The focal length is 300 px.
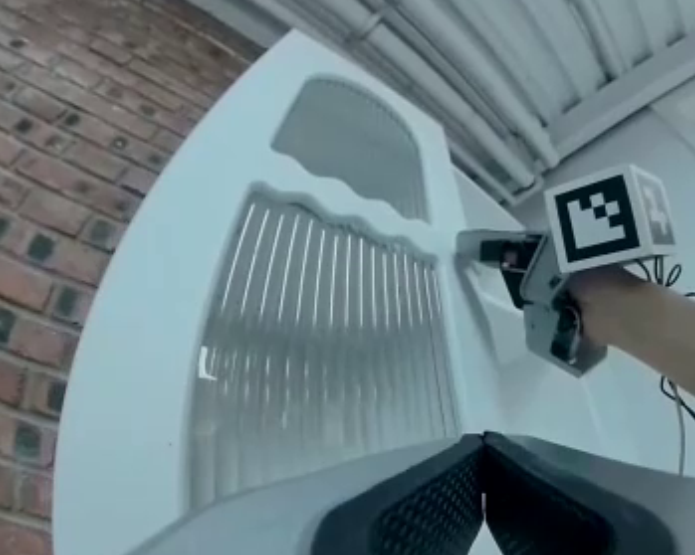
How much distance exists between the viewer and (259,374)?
17.8cm

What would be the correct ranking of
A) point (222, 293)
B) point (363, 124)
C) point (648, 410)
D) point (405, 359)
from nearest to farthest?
1. point (222, 293)
2. point (405, 359)
3. point (363, 124)
4. point (648, 410)

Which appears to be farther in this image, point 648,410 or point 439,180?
point 648,410

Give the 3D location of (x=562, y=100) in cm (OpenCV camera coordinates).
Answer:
(105.1, -99.6, 119.0)

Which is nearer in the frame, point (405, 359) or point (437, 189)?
point (405, 359)

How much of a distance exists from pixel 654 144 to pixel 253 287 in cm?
168.6

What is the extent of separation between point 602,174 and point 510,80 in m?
1.513

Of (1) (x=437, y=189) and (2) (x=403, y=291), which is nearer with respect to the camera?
(2) (x=403, y=291)

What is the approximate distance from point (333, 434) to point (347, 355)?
56 millimetres

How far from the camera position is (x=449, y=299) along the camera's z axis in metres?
0.305

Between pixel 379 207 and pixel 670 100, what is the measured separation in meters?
1.719

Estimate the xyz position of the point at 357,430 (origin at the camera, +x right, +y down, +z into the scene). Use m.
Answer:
(0.001, 0.099, 0.190)

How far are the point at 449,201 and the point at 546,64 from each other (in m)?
1.383

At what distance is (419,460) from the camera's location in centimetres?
8.4

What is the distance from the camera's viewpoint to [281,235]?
0.237m

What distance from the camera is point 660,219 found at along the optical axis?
0.419 feet

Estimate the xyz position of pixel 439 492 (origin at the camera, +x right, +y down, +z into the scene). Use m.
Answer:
(0.021, 0.061, 0.071)

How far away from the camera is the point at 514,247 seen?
22.0 cm

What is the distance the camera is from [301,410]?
18.0cm

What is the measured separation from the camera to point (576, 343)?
189mm

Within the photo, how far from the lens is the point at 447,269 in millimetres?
331

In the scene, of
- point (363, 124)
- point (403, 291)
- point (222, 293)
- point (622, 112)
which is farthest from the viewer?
point (622, 112)

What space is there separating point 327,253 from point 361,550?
21.8 centimetres
